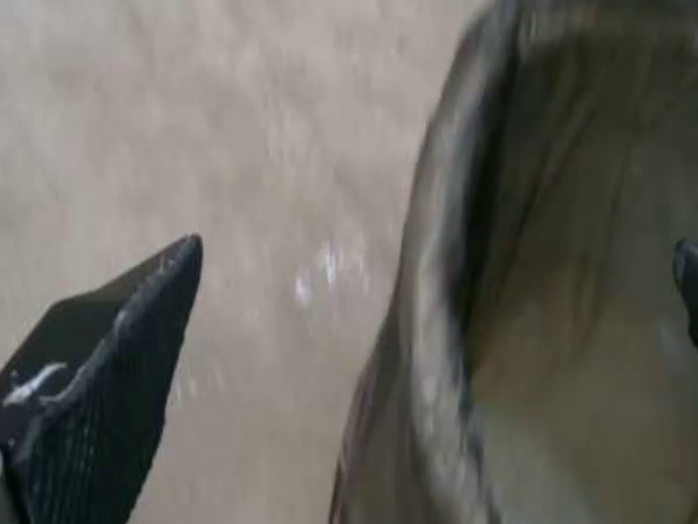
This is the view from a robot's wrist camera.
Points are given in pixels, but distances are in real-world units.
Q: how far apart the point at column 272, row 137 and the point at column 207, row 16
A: Somewhere around 11.0 centimetres.
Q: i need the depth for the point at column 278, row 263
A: About 40.0 centimetres from the camera.
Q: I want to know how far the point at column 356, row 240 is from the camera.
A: Depth: 42.4 centimetres.
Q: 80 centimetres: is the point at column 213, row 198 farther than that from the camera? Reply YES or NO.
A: NO
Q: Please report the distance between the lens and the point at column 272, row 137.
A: The depth is 44.9 centimetres.
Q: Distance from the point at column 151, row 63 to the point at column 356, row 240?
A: My estimate is 19.3 centimetres.
